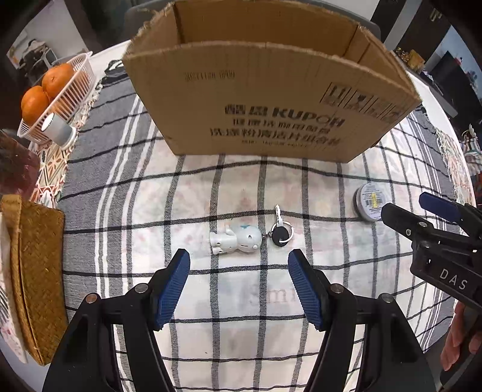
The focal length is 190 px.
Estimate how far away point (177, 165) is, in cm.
21.5
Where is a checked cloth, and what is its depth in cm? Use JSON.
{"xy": [134, 202], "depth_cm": 20.4}
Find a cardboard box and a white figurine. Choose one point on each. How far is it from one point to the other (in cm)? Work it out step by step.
Cardboard box: at (275, 78), depth ≈ 9.8 cm
White figurine: at (243, 237), depth ≈ 17.4 cm
Offset across the image ≈ 11.4 cm
Depth offset = 17.4 - 9.8 = 7.6 cm
Total distance = √(offset across the image² + depth offset²) = √(11.4² + 7.6²) = 13.7 cm
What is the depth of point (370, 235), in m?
0.20
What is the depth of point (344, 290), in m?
0.07
